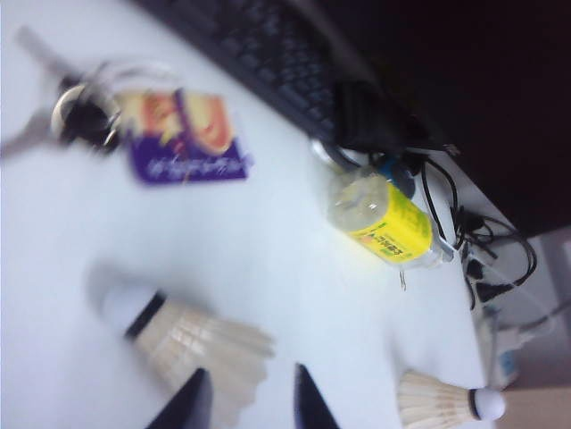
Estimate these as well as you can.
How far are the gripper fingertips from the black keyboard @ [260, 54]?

The gap between the jaw tips and the black keyboard @ [260, 54] is about 30.1 centimeters.

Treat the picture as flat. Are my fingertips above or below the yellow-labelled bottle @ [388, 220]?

In the picture, the fingertips are below the yellow-labelled bottle @ [388, 220].

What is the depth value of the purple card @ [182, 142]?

The camera is separated from the purple card @ [182, 142] by 27.5 centimeters.

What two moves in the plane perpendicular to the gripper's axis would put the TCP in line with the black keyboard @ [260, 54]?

Aligning the claw with the black keyboard @ [260, 54] in gripper coordinates takes 2.1 centimeters left and 3.3 centimeters up.

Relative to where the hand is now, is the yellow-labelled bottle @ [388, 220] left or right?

With respect to the fingers, the yellow-labelled bottle @ [388, 220] is located on the right.

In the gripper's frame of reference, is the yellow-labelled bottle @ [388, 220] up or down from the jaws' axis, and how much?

In gripper coordinates, the vertical correction needed to align with the yellow-labelled bottle @ [388, 220] is 10.6 centimeters down.

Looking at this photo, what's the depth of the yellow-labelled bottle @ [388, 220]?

Relative to the camera, the yellow-labelled bottle @ [388, 220] sits at a depth of 37.5 centimeters.

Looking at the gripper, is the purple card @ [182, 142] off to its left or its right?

Horizontally, the purple card @ [182, 142] is offset from the gripper to the left.

